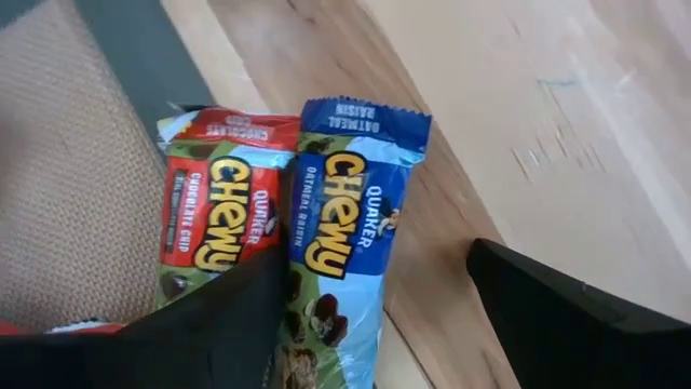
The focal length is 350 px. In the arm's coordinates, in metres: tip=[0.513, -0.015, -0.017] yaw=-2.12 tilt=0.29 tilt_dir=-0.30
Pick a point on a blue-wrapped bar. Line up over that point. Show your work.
Blue-wrapped bar: pixel (340, 233)
Spot straight below the gripper: (384, 255)
Gap right in the picture ≈ -0.011 m
Gap up in the picture ≈ 0.012 m
Picture right, in the arm's axes = (cos(yaw), sin(yaw)) = (cos(-2.12), sin(-2.12)) = (-0.522, -0.853)
Picture up, in the arm's axes = (-sin(yaw), cos(yaw)) = (0.853, -0.522)
Move = gap right * picture right + gap up * picture up = -0.011 * (-0.522, -0.853) + 0.012 * (0.853, -0.522) = (0.016, 0.003) m
Goal = tip + move = (0.513, -0.015) + (0.016, 0.003) = (0.529, -0.012) m
Distance to move = sqrt(0.016^2 + 0.003^2) = 0.016 m
Lined up to begin with (within 0.02 m)? 0.016 < 0.02, so yes
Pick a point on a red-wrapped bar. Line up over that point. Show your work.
Red-wrapped bar: pixel (216, 205)
Spot straight below the gripper: (384, 255)
Gap right in the picture ≈ -0.041 m
Gap up in the picture ≈ 0.018 m
Picture right, in the arm's axes = (cos(yaw), sin(yaw)) = (cos(-2.12), sin(-2.12)) = (-0.522, -0.853)
Picture up, in the arm's axes = (-sin(yaw), cos(yaw)) = (0.853, -0.522)
Move = gap right * picture right + gap up * picture up = -0.041 * (-0.522, -0.853) + 0.018 * (0.853, -0.522) = (0.037, 0.026) m
Goal = tip + move = (0.513, -0.015) + (0.037, 0.026) = (0.550, 0.011) m
Distance to move = sqrt(0.037^2 + 0.026^2) = 0.045 m
Lined up to begin with (within 0.02 m)? 0.045 >= 0.02, so no
